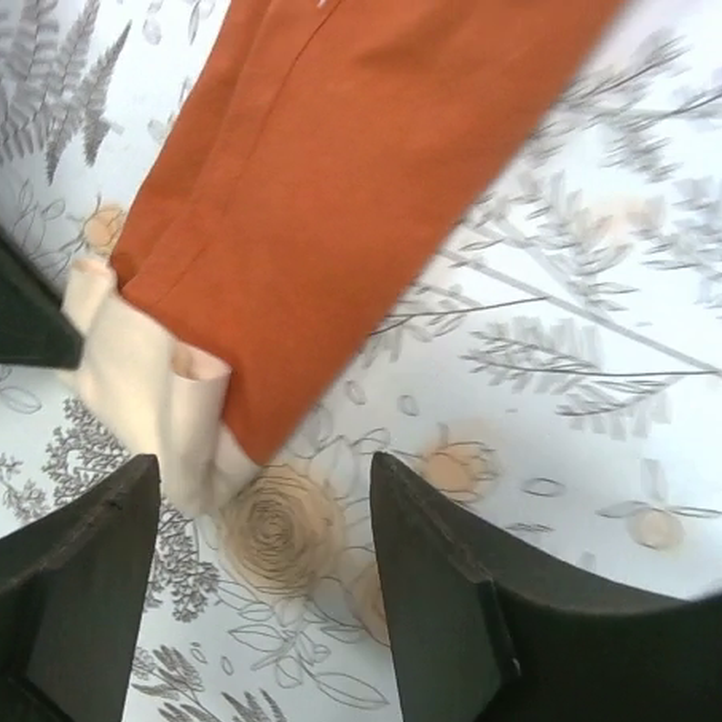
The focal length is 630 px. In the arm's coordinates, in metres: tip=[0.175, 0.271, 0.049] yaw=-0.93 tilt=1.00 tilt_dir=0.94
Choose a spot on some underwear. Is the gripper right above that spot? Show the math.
Underwear: at (341, 128)
Going straight down, the gripper lands at: (318, 462)
Gap right in the picture ≈ 0.013 m
Gap up in the picture ≈ 0.090 m
Picture right, in the arm's axes = (cos(yaw), sin(yaw)) = (cos(-0.93), sin(-0.93)) = (0.598, -0.802)
Picture up, in the arm's axes = (-sin(yaw), cos(yaw)) = (0.802, 0.598)
Move = gap right × picture right + gap up × picture up = 0.013 × (0.598, -0.802) + 0.090 × (0.802, 0.598) = (0.080, 0.043) m
New position = tip + move = (0.175, 0.271) + (0.080, 0.043) = (0.255, 0.314) m
Distance to move = √(0.080² + 0.043²) = 0.091 m
Lined up (within 0.02 m)? 0.091 ≥ 0.02, so no
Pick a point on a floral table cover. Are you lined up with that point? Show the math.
Floral table cover: at (576, 378)
Going straight down, the gripper lands at: (318, 462)
Gap right in the picture ≈ 0.069 m
Gap up in the picture ≈ 0.022 m
Picture right, in the arm's axes = (cos(yaw), sin(yaw)) = (cos(-0.93), sin(-0.93)) = (0.598, -0.802)
Picture up, in the arm's axes = (-sin(yaw), cos(yaw)) = (0.802, 0.598)
Move = gap right × picture right + gap up × picture up = 0.069 × (0.598, -0.802) + 0.022 × (0.802, 0.598) = (0.059, -0.042) m
New position = tip + move = (0.175, 0.271) + (0.059, -0.042) = (0.234, 0.229) m
Distance to move = √(0.059² + (-0.042)²) = 0.072 m
Lined up (within 0.02 m)? 0.072 ≥ 0.02, so no
